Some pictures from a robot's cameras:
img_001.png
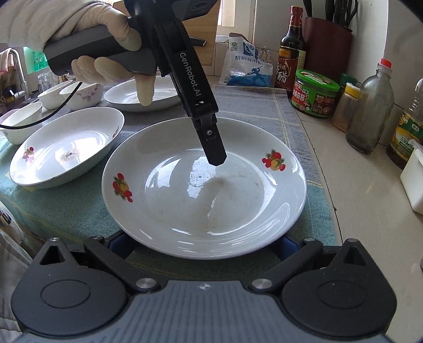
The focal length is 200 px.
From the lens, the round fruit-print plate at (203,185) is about 0.18 meters away.
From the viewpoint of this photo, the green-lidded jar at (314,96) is 0.31 meters away.
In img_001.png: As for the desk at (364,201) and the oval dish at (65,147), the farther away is the oval dish.
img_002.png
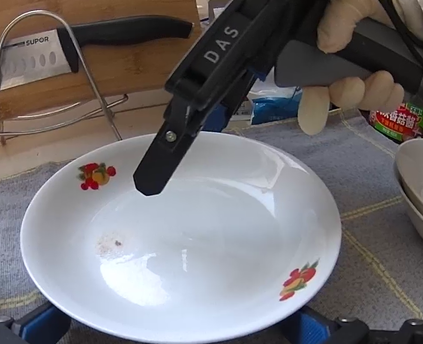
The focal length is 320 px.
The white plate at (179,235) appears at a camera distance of 0.18 meters.
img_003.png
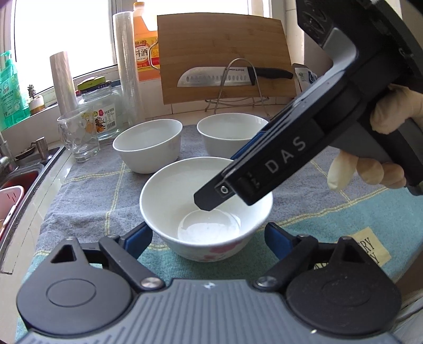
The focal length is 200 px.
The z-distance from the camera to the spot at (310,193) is 0.23 meters.
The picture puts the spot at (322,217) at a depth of 0.20 meters.
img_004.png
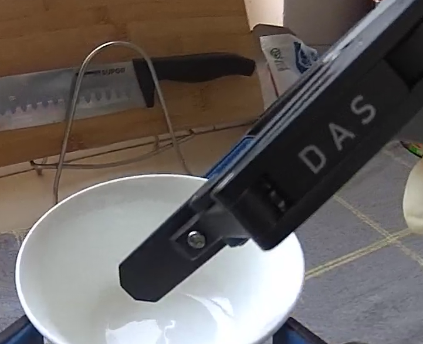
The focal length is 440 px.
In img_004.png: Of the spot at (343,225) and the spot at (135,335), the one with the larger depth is the spot at (343,225).
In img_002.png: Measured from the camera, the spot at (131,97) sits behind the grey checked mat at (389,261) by 0.22 meters.
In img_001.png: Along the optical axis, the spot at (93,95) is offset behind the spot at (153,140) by 0.12 meters.
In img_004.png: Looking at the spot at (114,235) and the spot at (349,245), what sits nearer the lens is the spot at (114,235).
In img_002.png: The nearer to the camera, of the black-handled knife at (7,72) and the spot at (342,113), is the black-handled knife at (7,72).
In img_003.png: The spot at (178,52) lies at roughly 0.39 meters from the camera.
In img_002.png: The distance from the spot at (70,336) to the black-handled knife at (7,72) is 0.25 meters.
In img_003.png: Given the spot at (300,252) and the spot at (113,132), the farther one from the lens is the spot at (113,132).
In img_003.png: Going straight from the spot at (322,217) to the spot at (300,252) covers 0.14 meters.
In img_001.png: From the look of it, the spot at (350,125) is 0.27 meters from the camera.
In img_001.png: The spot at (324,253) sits 0.08 meters from the camera.
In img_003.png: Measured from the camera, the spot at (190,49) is 0.39 meters away.
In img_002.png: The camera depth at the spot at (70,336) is 0.13 meters.
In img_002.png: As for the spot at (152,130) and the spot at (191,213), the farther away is the spot at (152,130).
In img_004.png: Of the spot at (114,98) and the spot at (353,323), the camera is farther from the spot at (114,98).
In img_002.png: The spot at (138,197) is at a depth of 0.21 meters.
